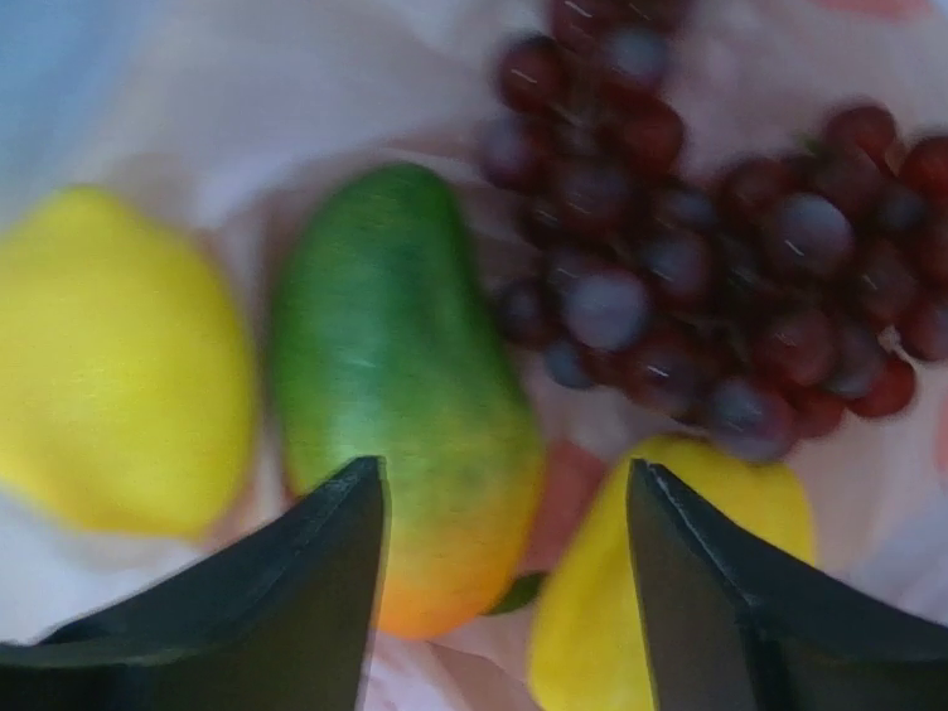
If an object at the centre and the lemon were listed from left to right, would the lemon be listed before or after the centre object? before
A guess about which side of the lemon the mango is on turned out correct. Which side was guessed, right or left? right
